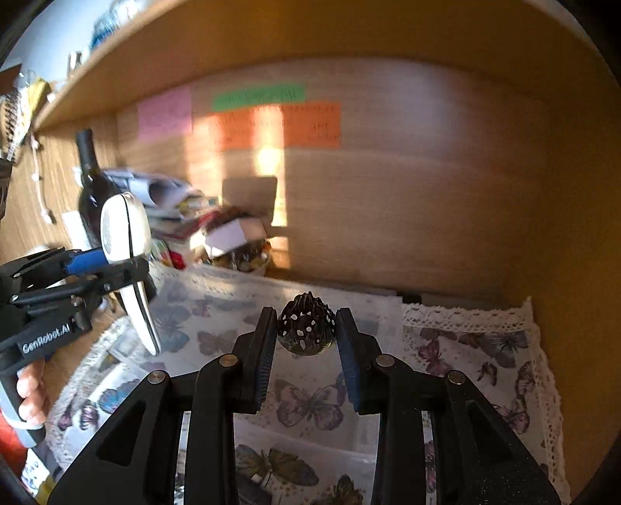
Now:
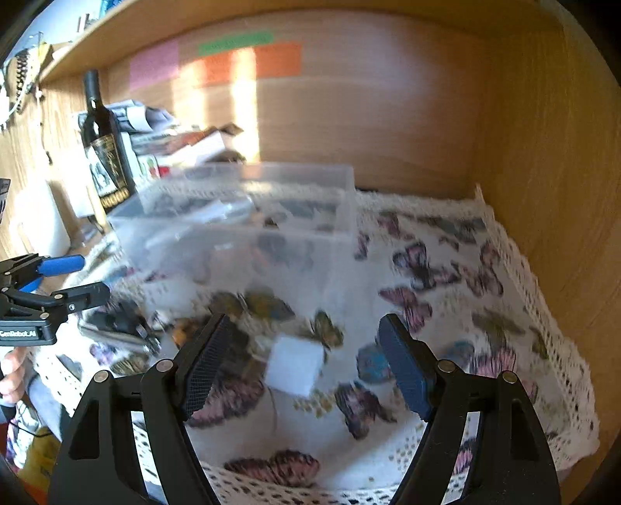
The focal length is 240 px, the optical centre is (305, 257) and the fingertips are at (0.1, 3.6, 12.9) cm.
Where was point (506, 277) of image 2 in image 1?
[536, 406]
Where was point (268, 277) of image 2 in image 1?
[294, 432]
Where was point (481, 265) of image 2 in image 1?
[515, 397]
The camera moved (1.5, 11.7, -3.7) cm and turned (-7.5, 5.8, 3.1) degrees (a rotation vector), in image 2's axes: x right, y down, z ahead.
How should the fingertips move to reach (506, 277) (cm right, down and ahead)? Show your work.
In image 1: (536, 406)
Lens distortion: too large to triangulate
Depth by eye: about 21.7 cm
Right of the camera: about 24.9 cm
Down from the camera: about 2.5 cm
From the fingertips = (right, down, depth) - fingertips = (24.9, 2.5, 21.7) - (0.1, 3.6, 12.9) = (24.8, -1.1, 8.8) cm
Would closing now pinch that exact spot? no
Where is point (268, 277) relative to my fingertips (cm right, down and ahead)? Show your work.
In image 1: (294, 432)
Lens distortion: too large to triangulate
Depth by eye: about 20.7 cm
Right of the camera = (x - centre x) * depth / focal length = (268 - 305) * 20.7 / 240 = -3.2 cm
Down from the camera = (y - centre y) * depth / focal length = (277 - 257) * 20.7 / 240 = 1.7 cm
From the fingertips = (right, down, depth) - fingertips = (-3.2, 1.7, 20.7) - (0.1, 3.6, 12.9) = (-3.3, -1.9, 7.8) cm
Would closing now pinch that exact spot? no
